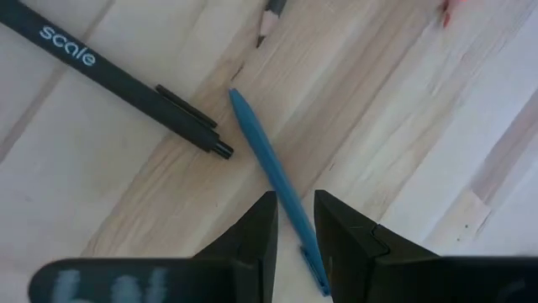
> Distance between end-effector fingertips and the blue pen at (249, 123)?
1. 0.252 m 2. 0.076 m 3. 0.139 m 4. 0.042 m
4.
> How does the arm need to move the fingertips, in the gripper frame, to reach the black pen at (157, 102)?
1. left by 0.057 m, up by 0.036 m and forward by 0.016 m 2. right by 0.057 m, down by 0.036 m and forward by 0.016 m 3. right by 0.057 m, up by 0.036 m and forward by 0.016 m 4. left by 0.057 m, down by 0.036 m and forward by 0.016 m
1.
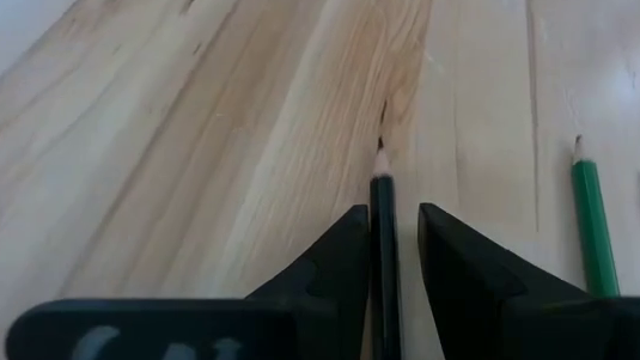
> Distance between end-effector fingertips and the dark pencil at (386, 324)?
1. 0.014 m 2. 0.059 m 3. 0.119 m 4. 0.029 m
4.
> How does the arm need to move the fingertips, in the gripper frame, to reach the green pencil at (591, 212)?
1. right by 0.059 m, up by 0.001 m and forward by 0.003 m 2. left by 0.059 m, up by 0.001 m and forward by 0.003 m
1.
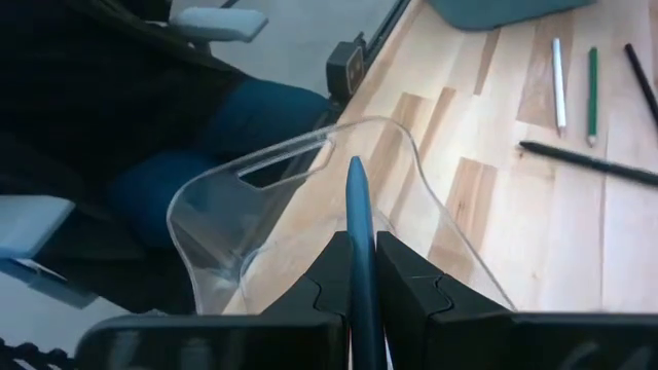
> Distance between end-effector fingertips and the dark pencil at (638, 175)?
1. 0.555 m 2. 0.349 m
2.
> How does the arm need to move the fingertips, in the gripper frame, to reach the green pencil at (592, 103)?
1. left by 0.283 m, up by 0.013 m and forward by 0.284 m 2. right by 0.283 m, up by 0.013 m and forward by 0.284 m
2.
